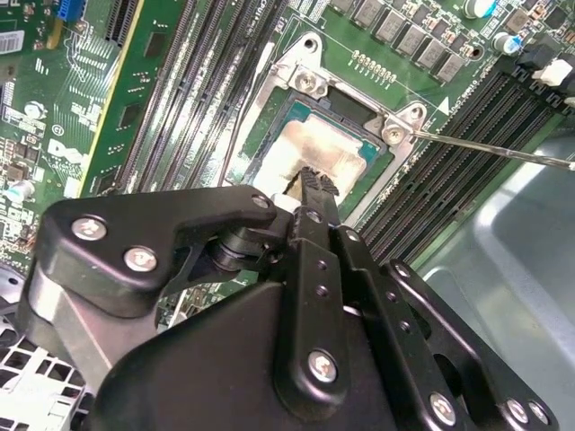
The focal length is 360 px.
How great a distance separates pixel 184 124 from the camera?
160mm

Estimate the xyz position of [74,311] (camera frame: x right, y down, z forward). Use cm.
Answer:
(-3.8, 1.7, 6.3)

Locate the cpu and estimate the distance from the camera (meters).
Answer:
(328,145), 0.157 meters

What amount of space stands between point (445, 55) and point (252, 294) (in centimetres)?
12.7

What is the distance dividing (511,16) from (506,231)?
9.4cm

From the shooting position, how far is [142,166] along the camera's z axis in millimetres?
169

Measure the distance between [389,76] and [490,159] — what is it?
0.07m

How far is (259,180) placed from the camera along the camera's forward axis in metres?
0.17

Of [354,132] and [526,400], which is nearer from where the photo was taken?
[526,400]

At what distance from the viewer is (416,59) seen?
0.15 metres

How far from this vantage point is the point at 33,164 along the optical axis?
17.1cm

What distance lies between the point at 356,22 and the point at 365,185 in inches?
2.88

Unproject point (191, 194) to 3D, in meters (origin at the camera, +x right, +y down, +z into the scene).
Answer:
(-0.026, -0.005, 0.098)

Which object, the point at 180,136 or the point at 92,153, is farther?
the point at 180,136

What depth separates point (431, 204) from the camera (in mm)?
183

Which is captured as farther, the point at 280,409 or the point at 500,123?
the point at 500,123

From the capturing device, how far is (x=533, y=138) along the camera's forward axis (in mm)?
164

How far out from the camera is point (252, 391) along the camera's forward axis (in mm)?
59

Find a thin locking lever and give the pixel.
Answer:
(503, 151)
